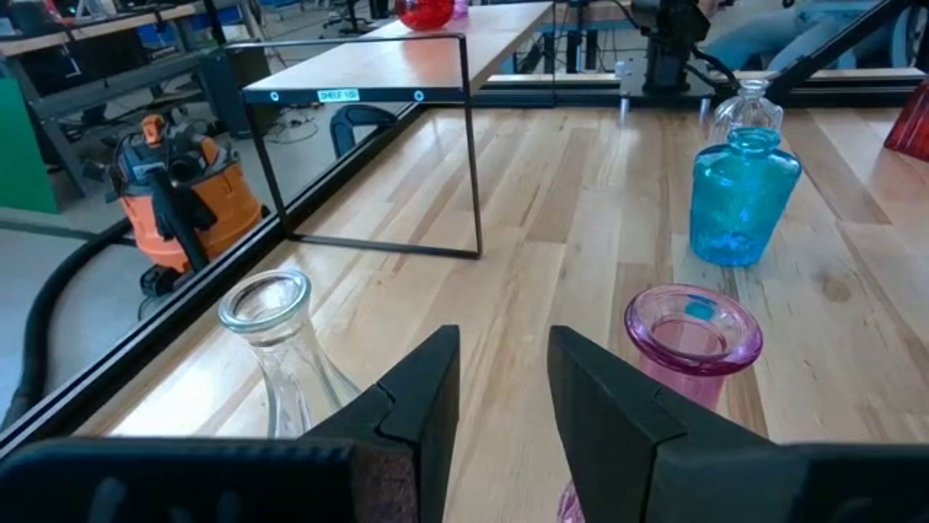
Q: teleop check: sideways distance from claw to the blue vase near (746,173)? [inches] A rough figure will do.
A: right by 7 in
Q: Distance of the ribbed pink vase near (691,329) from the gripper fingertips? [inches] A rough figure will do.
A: approx. 2 in
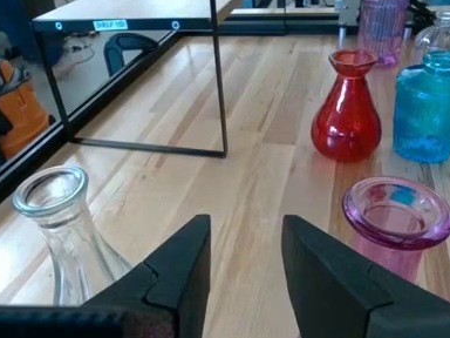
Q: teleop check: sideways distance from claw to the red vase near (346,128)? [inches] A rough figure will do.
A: right by 4 in
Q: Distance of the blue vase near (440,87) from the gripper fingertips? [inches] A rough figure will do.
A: approx. 12 in
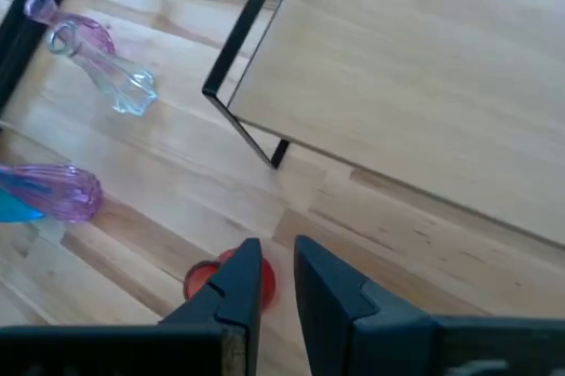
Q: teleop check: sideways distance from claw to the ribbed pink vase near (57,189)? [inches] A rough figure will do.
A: left by 9 in
